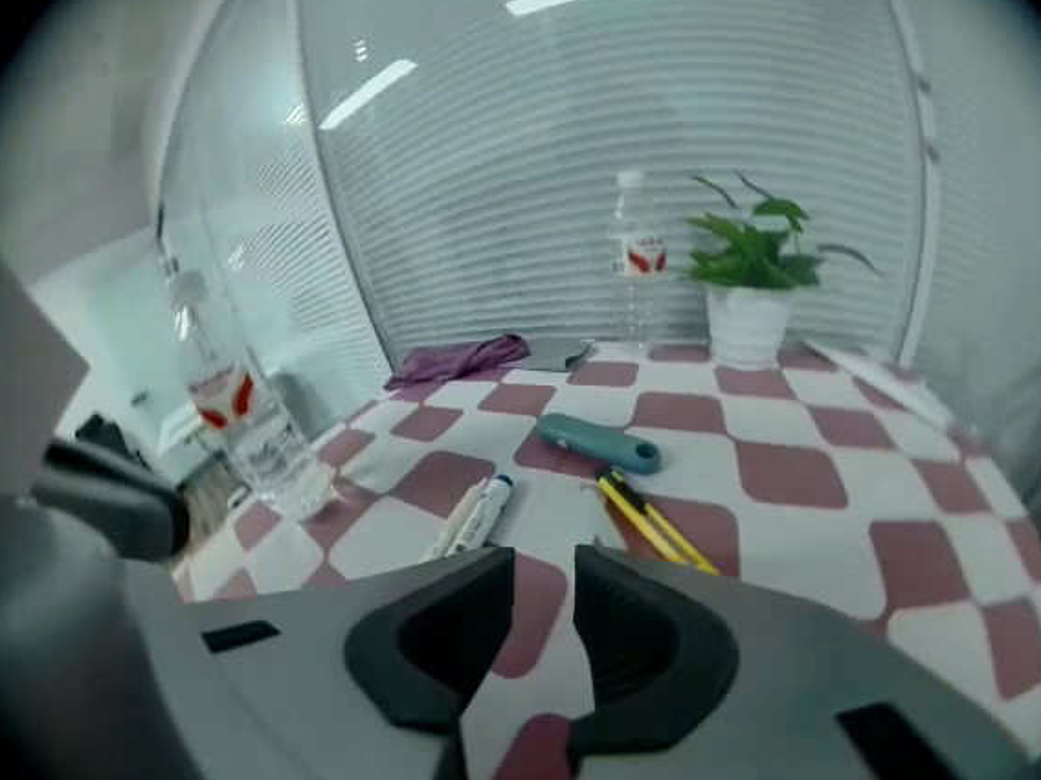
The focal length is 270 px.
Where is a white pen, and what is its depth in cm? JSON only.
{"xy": [474, 490], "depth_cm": 19.2}
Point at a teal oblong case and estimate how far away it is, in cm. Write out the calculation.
Location: (610, 445)
Opposite edges: (540, 420), (660, 463)
Span in pixels = √((660 − 540)² + (463 − 420)²) = 127 px
True span ≈ 10.4 cm
Depth = focal length × true span / span in pixels = 270 × 10.4 / 127 = 22.1 cm
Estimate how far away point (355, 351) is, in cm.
69.1
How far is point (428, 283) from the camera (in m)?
0.526
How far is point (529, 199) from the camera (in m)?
0.384
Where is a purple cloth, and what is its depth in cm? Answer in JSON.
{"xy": [430, 364], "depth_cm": 43.2}
